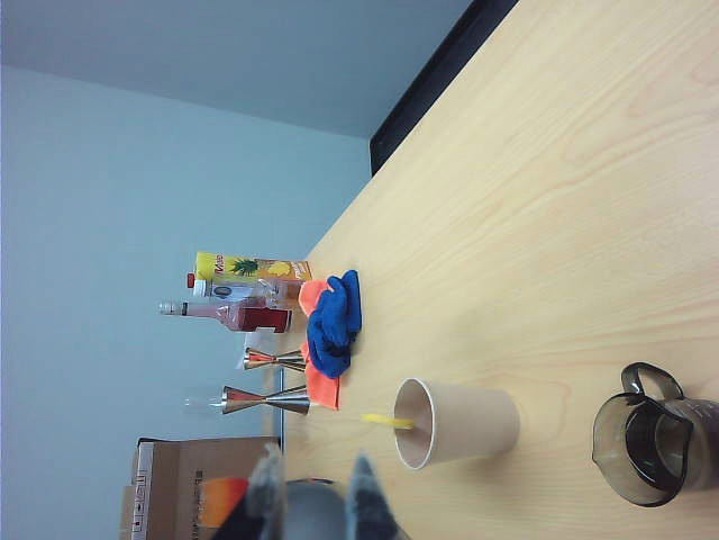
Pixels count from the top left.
direct distance the surface at <648, 52>–the blue cloth seen at <336, 321> = 54.5 cm
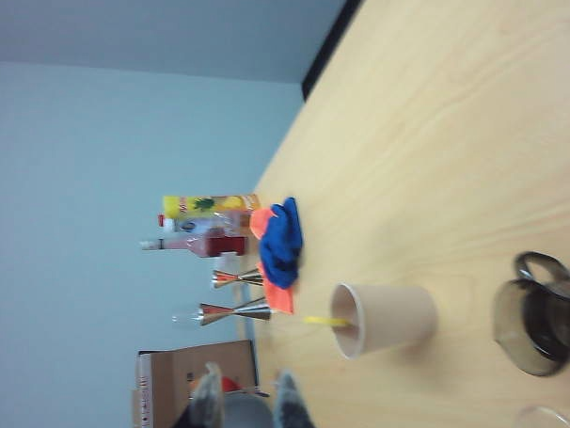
direct distance the blue cloth seen at <283, 239>–the surface at <292, 145> = 19.1 cm
